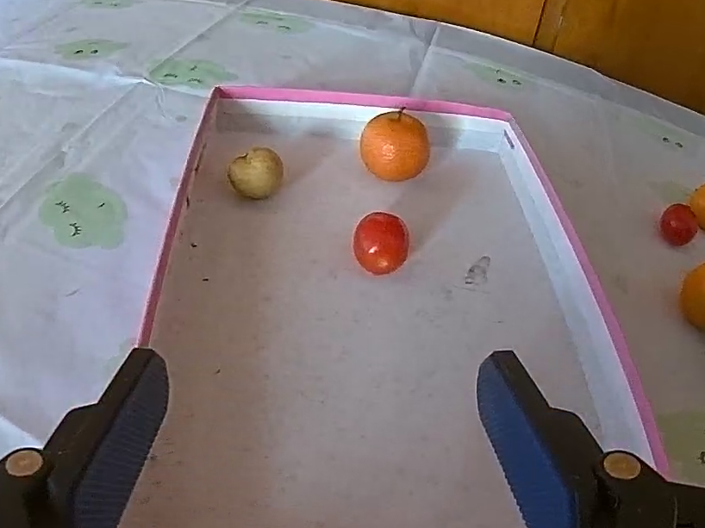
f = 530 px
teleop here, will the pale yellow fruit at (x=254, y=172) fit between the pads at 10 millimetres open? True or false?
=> false
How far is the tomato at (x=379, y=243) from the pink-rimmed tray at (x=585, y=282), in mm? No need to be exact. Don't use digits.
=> ninety-eight millimetres
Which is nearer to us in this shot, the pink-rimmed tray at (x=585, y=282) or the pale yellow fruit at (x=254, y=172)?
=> the pink-rimmed tray
